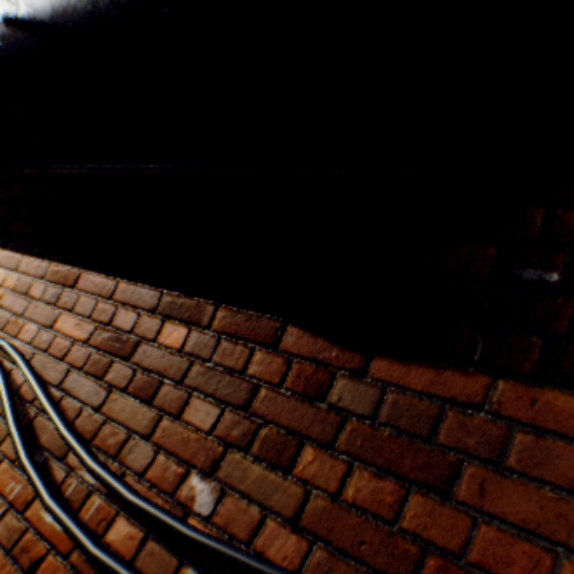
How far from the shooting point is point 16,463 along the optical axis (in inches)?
77.4

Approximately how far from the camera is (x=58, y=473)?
180 centimetres

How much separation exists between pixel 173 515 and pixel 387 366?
624 millimetres

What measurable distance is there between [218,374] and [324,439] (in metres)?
0.46

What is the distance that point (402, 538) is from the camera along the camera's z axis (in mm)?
1029

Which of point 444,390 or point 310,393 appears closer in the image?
point 444,390

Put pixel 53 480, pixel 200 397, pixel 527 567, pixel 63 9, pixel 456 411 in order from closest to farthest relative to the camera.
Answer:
1. pixel 527 567
2. pixel 456 411
3. pixel 63 9
4. pixel 200 397
5. pixel 53 480

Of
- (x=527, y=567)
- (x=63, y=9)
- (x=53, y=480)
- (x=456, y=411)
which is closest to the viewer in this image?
(x=527, y=567)

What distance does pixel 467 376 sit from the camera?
44.0 inches

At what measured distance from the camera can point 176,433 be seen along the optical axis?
5.26ft

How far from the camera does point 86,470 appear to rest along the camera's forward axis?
1.73 metres

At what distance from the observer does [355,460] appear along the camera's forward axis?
3.92 feet

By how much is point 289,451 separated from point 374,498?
0.90 feet

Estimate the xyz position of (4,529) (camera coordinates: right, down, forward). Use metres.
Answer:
(-0.85, 0.76, 1.76)

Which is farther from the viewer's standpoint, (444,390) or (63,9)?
(63,9)

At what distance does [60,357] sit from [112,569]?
3.66ft

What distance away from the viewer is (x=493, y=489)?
97cm

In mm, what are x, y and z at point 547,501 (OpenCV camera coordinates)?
(465, 386, 902)

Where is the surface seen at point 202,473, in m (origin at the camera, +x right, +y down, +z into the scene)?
(-0.21, 0.50, 1.45)

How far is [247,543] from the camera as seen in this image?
1.23m

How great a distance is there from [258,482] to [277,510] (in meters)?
0.10

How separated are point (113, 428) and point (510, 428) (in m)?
1.25

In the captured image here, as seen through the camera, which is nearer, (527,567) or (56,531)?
(527,567)
